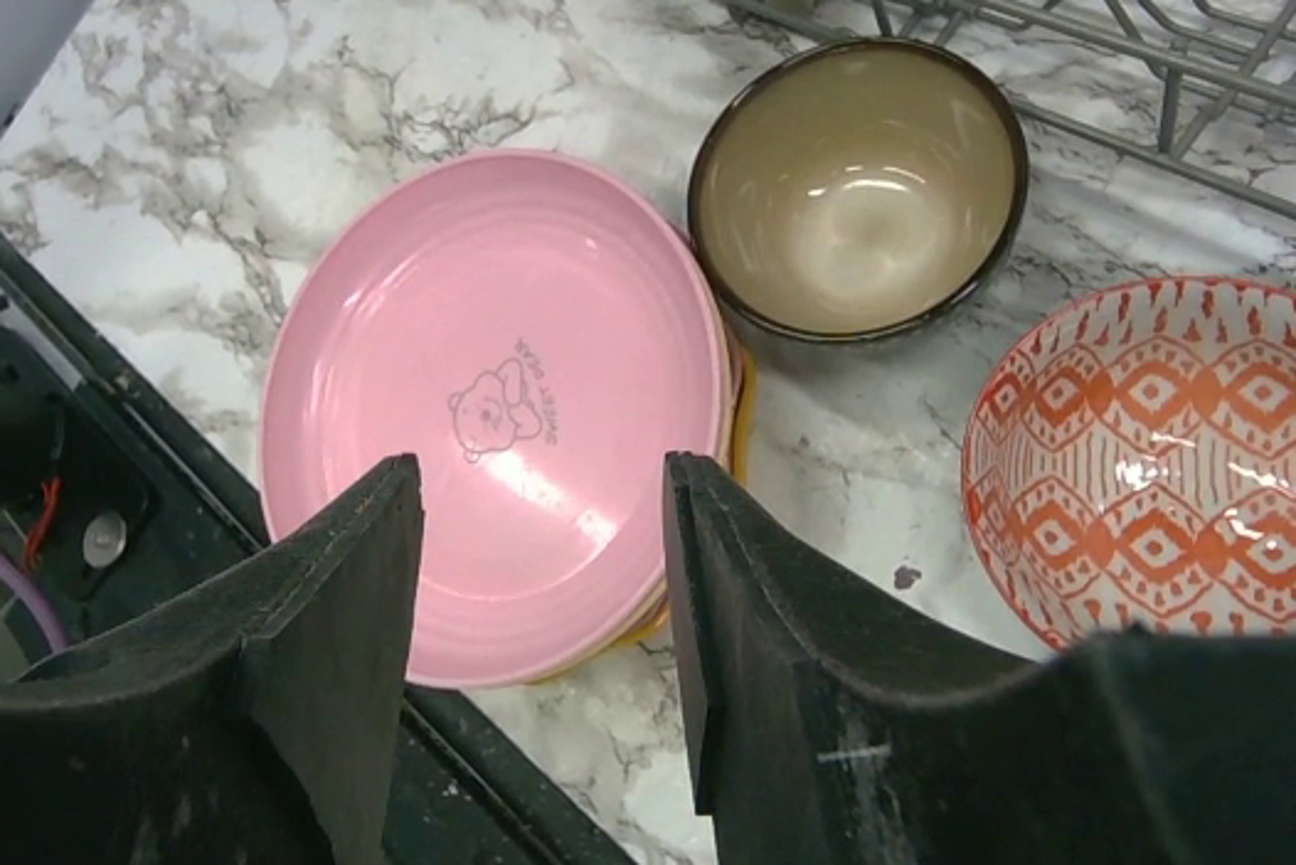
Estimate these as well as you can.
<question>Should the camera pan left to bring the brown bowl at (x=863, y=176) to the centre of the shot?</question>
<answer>no</answer>
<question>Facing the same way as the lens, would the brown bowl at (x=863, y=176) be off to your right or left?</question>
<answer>right</answer>
